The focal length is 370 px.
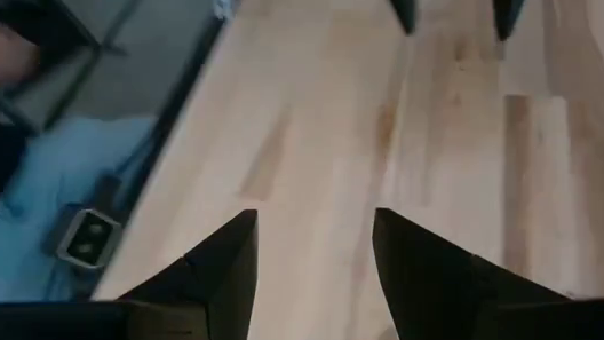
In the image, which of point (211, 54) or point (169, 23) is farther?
point (169, 23)

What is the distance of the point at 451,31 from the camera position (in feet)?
1.219

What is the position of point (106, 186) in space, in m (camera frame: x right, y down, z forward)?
(-0.186, 0.015, 0.343)

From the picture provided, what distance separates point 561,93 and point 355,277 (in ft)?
0.748

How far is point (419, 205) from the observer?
0.294 m

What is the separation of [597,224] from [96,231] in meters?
0.387

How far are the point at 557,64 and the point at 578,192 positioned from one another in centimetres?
12.2

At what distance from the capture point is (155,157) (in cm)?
38.3

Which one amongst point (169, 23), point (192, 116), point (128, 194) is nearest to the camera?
point (128, 194)

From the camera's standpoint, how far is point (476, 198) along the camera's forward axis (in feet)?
0.939

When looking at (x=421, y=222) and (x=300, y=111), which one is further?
(x=300, y=111)

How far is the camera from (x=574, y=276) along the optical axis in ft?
0.812

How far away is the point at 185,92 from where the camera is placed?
421 millimetres

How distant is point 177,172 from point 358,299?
0.694 ft

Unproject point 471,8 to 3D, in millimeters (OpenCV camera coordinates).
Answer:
(173, -165, 379)

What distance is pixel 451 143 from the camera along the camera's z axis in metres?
0.313

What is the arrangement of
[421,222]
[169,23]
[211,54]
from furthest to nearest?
1. [169,23]
2. [211,54]
3. [421,222]

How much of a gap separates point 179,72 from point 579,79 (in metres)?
0.405

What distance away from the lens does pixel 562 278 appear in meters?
0.248

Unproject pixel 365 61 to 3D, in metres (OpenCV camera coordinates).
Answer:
(0.064, -0.111, 0.378)

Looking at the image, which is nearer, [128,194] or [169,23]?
[128,194]

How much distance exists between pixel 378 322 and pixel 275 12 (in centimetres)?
36.8

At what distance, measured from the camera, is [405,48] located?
0.374 m
